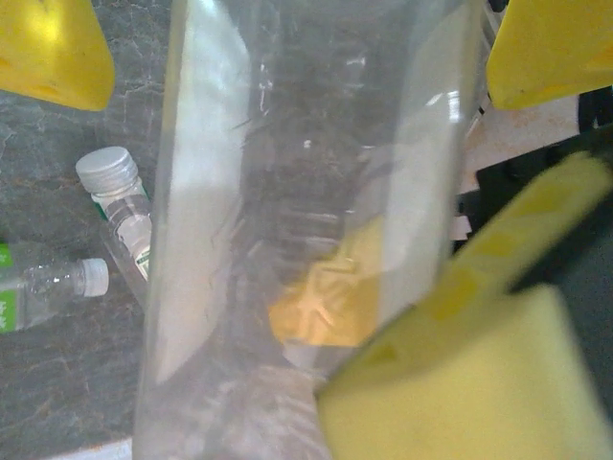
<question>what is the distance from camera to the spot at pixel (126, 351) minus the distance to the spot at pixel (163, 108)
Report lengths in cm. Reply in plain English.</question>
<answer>10.5 cm farther.</answer>
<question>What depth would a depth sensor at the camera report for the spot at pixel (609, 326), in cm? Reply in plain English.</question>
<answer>Maybe 5.7 cm.</answer>
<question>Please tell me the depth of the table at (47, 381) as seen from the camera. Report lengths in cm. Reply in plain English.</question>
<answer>The table at (47, 381) sits about 37.7 cm away.</answer>
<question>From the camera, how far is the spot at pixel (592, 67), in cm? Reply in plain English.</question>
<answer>The camera is 7.0 cm from the spot at pixel (592, 67).</answer>
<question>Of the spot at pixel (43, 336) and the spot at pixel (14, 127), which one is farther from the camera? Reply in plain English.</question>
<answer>The spot at pixel (43, 336), by depth.</answer>
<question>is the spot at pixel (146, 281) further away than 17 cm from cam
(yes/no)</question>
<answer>yes</answer>
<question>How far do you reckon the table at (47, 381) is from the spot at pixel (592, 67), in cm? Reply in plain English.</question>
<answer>About 47.6 cm, straight-line.</answer>
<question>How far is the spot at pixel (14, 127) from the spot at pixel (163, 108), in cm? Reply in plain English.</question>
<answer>I get 10.6 cm.</answer>
